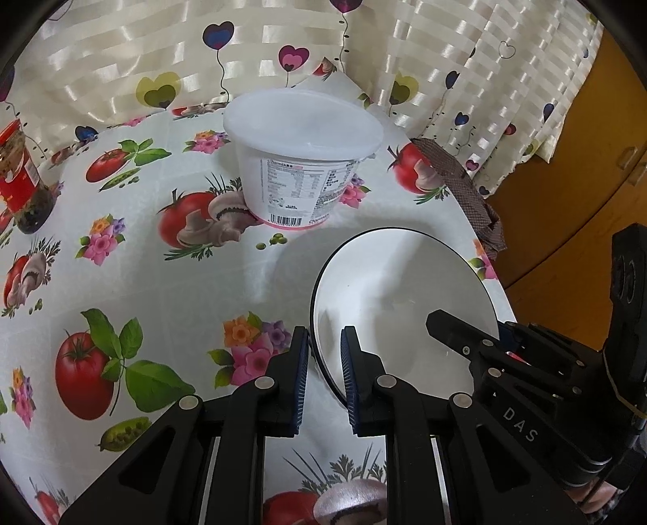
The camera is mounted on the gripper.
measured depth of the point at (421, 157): 24.4 cm
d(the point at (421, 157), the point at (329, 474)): 30.5 cm
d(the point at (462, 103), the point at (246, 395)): 70.6 cm
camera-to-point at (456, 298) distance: 14.2 cm
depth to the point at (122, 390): 11.2 cm
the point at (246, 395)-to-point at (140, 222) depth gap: 10.6 cm
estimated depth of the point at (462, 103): 44.5 cm
